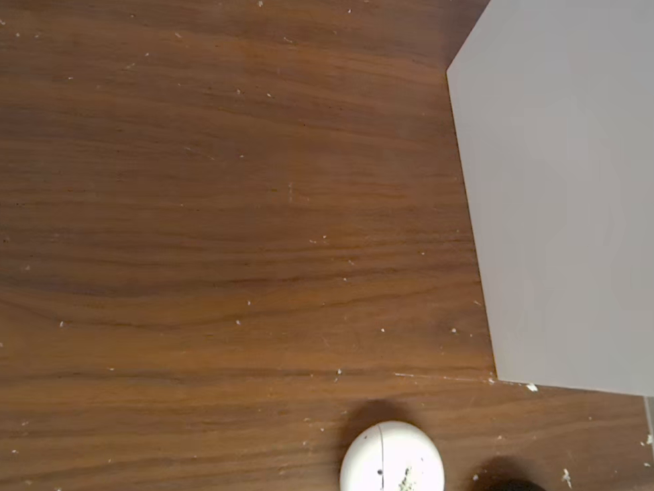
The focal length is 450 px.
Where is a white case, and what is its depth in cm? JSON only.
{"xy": [391, 480], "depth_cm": 20.3}
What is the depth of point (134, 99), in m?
0.22
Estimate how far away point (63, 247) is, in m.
0.20
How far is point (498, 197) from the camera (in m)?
0.22
